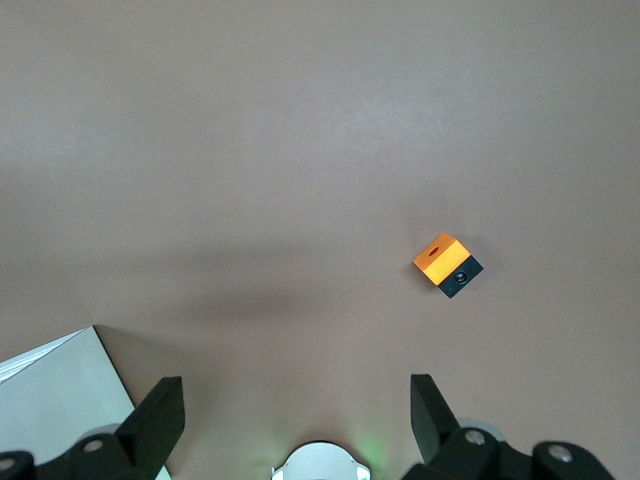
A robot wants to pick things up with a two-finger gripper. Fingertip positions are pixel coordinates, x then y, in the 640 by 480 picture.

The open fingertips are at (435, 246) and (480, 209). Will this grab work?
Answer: No

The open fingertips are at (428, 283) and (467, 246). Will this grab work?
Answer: Yes

